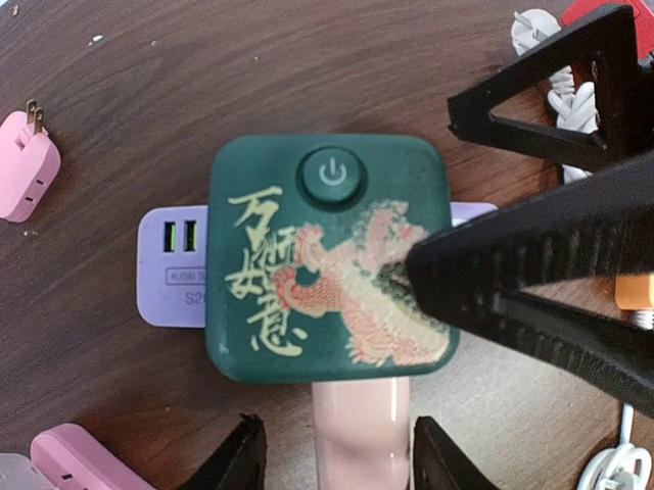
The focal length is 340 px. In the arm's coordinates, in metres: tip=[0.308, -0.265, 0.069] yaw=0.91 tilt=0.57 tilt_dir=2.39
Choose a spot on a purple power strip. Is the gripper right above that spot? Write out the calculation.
Purple power strip: at (171, 276)
Spot straight below the gripper: (339, 432)
Gap right in the picture ≈ -0.065 m
Gap up in the picture ≈ 0.048 m
Picture right, in the arm's axes = (cos(yaw), sin(yaw)) = (cos(0.91), sin(0.91)) = (0.614, 0.790)
Picture up, in the arm's axes = (-sin(yaw), cos(yaw)) = (-0.790, 0.614)
Move = gap right × picture right + gap up × picture up = -0.065 × (0.614, 0.790) + 0.048 × (-0.790, 0.614) = (-0.078, -0.022) m
Target = tip + move = (0.308, -0.265) + (-0.078, -0.022) = (0.230, -0.287) m
Distance to move = √((-0.078)² + (-0.022)²) = 0.081 m
Lined up (within 0.02 m)? 0.081 ≥ 0.02, so no
